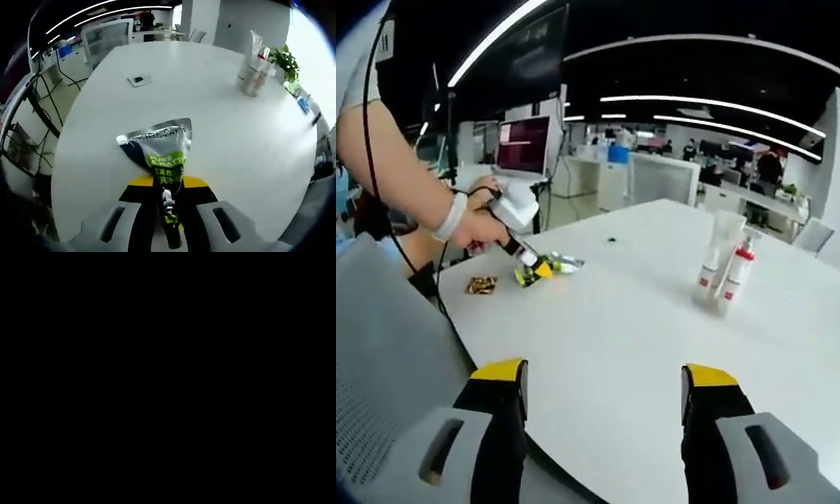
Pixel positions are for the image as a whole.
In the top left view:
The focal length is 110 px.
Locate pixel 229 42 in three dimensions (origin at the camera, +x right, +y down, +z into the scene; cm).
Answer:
(158.6, -222.5, 203.9)

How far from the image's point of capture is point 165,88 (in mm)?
244

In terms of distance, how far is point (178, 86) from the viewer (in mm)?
255

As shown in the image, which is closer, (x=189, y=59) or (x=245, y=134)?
(x=245, y=134)

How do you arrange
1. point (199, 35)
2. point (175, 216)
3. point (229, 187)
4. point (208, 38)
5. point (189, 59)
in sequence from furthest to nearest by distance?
1. point (208, 38)
2. point (199, 35)
3. point (189, 59)
4. point (229, 187)
5. point (175, 216)

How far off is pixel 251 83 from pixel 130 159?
1.102ft

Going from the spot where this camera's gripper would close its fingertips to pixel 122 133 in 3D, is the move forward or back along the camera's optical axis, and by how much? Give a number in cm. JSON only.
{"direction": "forward", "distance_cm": 3.7}

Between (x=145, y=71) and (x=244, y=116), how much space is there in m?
0.29

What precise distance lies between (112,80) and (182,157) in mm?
288

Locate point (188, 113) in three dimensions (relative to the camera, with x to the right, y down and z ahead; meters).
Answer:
(0.033, -0.023, 0.200)

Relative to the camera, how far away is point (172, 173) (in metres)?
0.10

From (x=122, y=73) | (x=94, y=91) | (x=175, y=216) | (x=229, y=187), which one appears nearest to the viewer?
(x=175, y=216)

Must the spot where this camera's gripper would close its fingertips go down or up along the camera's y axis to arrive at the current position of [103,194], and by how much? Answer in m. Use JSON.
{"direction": "down", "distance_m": 0.037}

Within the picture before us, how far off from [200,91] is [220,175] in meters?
0.19

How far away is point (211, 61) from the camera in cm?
42.0

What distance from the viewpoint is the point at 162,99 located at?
21.9 centimetres

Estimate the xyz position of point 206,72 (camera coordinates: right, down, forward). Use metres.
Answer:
(0.122, -0.177, 0.327)

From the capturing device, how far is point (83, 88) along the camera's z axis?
0.25 metres

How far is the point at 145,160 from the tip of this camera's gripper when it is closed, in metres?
0.03

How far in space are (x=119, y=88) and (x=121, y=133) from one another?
143 millimetres

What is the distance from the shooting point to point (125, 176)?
0.12 meters

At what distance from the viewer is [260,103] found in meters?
0.26

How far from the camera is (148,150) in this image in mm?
122

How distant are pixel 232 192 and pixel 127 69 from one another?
41.0 cm

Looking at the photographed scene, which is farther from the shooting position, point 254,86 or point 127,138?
point 254,86

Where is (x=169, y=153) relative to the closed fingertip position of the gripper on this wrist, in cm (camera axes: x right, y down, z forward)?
(0.2, -2.1, -0.7)

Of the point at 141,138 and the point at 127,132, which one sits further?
the point at 127,132
